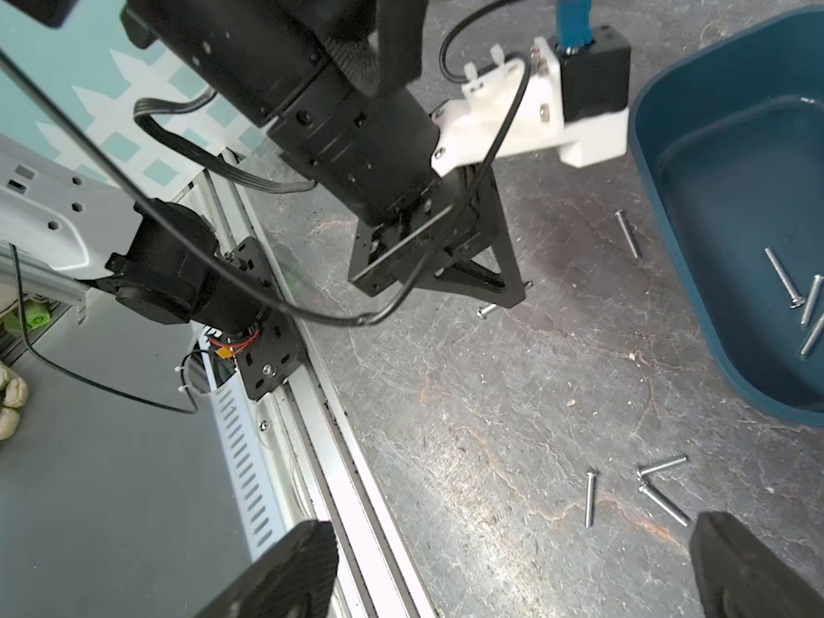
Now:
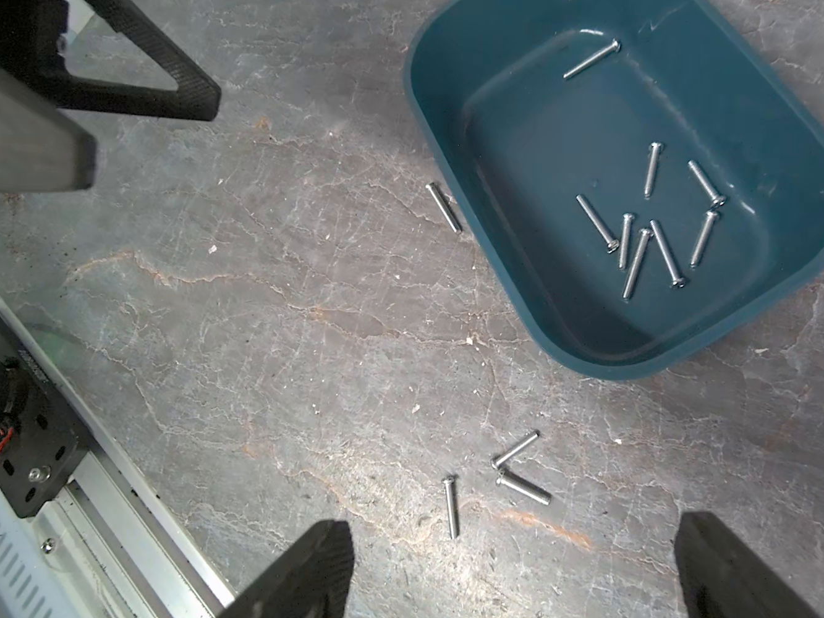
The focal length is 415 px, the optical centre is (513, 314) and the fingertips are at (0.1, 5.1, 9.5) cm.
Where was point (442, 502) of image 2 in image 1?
[581, 492]
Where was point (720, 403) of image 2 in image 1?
out of view
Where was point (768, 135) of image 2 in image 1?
out of view
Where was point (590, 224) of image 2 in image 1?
[775, 276]
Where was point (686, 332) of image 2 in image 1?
out of view
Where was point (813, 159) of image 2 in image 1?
out of view
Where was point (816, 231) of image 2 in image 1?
out of view
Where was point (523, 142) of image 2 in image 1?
[717, 189]
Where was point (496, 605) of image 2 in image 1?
[617, 602]
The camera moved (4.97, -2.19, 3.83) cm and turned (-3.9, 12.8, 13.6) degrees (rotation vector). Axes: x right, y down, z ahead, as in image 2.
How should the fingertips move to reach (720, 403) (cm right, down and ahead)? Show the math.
Match in image 1: out of view, so can't triangulate
Estimated depth ≈ 24.0 cm
Right of the camera ≈ 12.0 cm
Down from the camera ≈ 4.8 cm
From the fingertips = (right, down, depth) - fingertips = (12.0, 4.8, 24.0) - (0.1, 5.1, 9.5) = (11.9, -0.3, 14.5) cm
Between the fingers? no
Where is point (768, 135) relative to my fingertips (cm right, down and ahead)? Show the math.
Match in image 1: out of view, so can't triangulate
Estimated depth ≈ 22.3 cm
Right of the camera ≈ 13.7 cm
Down from the camera ≈ -9.0 cm
From the fingertips = (right, down, depth) - fingertips = (13.7, -9.0, 22.3) - (0.1, 5.1, 9.5) = (13.6, -14.1, 12.8) cm
Between the fingers? no
